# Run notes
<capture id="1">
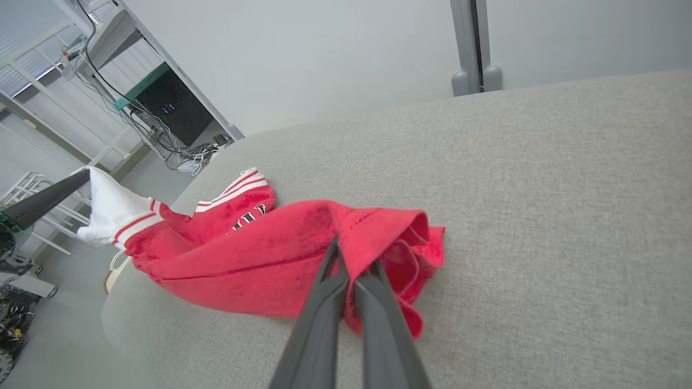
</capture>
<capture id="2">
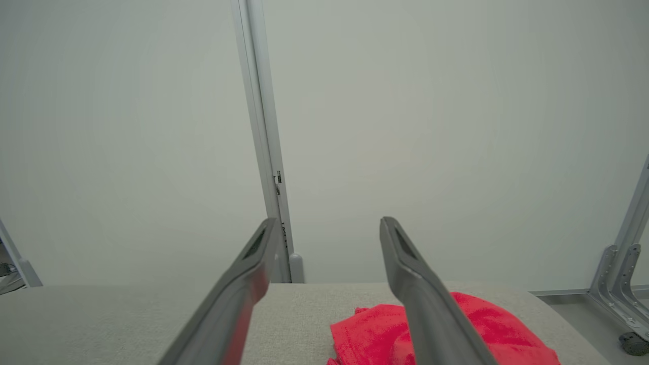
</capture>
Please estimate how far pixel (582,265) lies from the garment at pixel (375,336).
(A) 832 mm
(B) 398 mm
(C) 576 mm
A
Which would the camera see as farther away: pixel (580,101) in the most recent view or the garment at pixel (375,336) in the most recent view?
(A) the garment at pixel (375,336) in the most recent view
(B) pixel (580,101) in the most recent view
B
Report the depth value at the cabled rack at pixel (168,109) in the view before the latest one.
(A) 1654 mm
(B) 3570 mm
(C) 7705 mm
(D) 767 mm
A
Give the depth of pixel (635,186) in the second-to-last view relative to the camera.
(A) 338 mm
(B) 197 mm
B
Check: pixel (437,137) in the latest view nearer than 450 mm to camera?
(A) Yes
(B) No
B
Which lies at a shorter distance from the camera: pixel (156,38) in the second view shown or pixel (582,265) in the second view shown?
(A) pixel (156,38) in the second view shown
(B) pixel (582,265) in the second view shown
A
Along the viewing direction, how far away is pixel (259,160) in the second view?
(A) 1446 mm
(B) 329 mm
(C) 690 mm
C
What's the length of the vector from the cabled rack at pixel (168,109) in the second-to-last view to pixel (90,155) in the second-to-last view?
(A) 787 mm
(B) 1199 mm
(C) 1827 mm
B
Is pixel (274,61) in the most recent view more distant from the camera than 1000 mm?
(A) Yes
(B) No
B
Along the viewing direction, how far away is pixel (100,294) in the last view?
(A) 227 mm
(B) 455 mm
B
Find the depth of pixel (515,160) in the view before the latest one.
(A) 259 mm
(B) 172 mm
A
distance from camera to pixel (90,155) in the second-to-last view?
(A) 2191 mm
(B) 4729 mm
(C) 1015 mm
A
